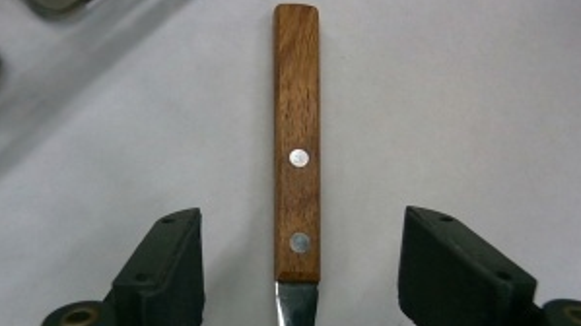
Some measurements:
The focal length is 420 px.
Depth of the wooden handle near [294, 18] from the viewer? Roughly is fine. Around 6 inches.
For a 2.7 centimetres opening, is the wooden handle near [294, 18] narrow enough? yes
